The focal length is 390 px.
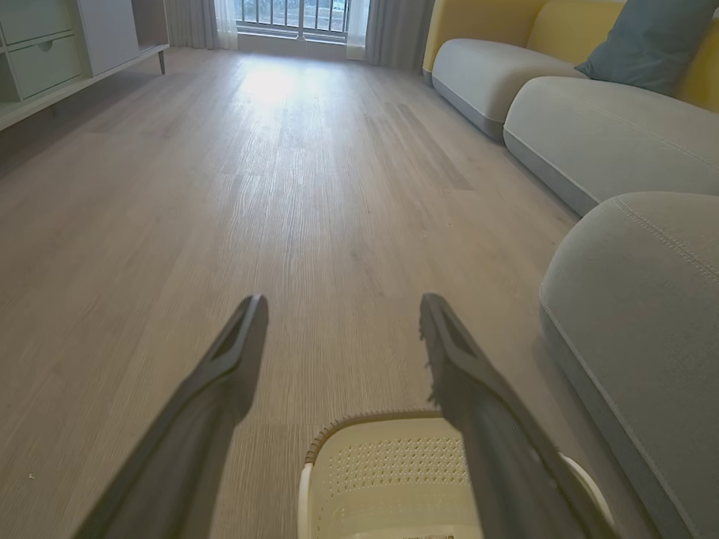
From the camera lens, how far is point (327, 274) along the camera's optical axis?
910 mm

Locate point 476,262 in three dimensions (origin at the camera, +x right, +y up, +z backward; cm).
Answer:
(30.2, 1.7, -102.3)

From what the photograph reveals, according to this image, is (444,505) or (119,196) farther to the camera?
(119,196)

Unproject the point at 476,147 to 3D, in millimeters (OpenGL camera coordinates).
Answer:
(536, 563, -1796)

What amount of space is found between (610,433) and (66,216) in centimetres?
126.5

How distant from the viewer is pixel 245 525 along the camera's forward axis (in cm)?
48.2

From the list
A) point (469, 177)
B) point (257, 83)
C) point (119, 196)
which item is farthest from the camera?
point (257, 83)

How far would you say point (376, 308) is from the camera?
2.743 ft

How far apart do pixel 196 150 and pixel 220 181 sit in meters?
0.30

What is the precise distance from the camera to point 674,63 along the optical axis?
4.665 feet

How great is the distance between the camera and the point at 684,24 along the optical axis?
1.40 meters

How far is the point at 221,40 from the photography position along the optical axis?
10.238 ft

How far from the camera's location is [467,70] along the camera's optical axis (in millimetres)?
2109

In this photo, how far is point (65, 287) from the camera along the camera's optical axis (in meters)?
0.78

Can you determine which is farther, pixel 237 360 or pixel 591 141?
pixel 591 141

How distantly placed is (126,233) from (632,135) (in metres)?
1.37

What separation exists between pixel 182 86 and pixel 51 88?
1000mm

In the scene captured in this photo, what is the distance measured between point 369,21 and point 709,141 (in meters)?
2.97

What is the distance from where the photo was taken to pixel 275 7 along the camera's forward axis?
3197 millimetres

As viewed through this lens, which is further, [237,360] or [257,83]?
[257,83]

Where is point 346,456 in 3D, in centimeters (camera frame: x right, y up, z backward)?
(-1.7, -22.5, -47.1)

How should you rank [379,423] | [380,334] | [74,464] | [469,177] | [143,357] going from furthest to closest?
[469,177]
[380,334]
[143,357]
[74,464]
[379,423]

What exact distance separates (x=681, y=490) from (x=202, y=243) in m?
0.97
